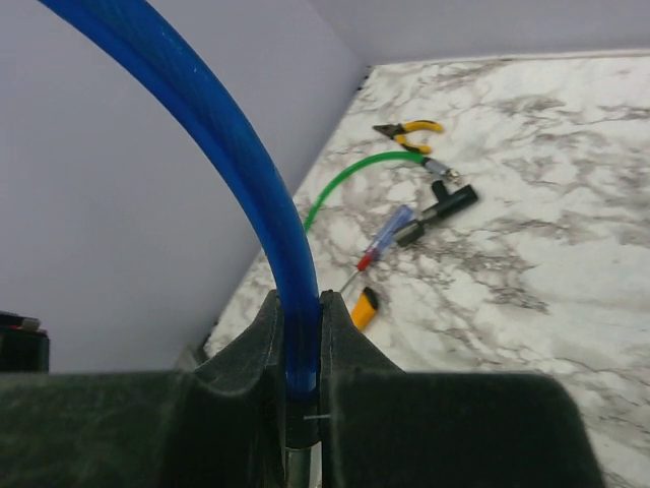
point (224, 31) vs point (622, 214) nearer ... Point (622, 214)
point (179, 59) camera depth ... 7.8 cm
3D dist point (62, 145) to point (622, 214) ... 78.4 cm
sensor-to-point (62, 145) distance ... 63.8 cm
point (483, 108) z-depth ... 59.9 cm
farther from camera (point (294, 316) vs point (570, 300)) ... Point (570, 300)
